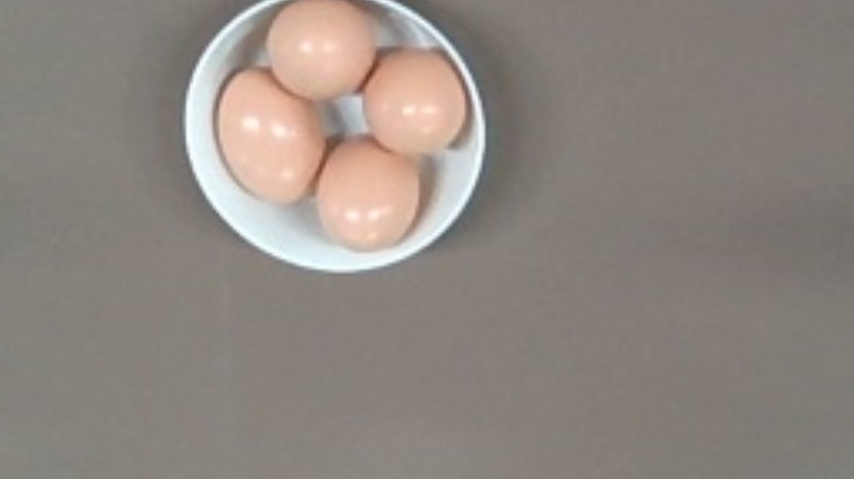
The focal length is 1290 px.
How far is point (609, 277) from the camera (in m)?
0.580
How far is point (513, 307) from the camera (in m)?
0.587
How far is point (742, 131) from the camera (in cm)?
55.4
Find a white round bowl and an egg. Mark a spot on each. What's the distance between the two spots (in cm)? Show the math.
White round bowl: pixel (284, 231), depth ≈ 53.5 cm
Egg: pixel (267, 131), depth ≈ 51.2 cm
Offset in the image plane ≈ 4.1 cm
Depth offset = 53.5 − 51.2 = 2.3 cm
Total distance = √(offset in the image plane² + depth offset²) = √(4.1² + 2.3²) = 4.7 cm
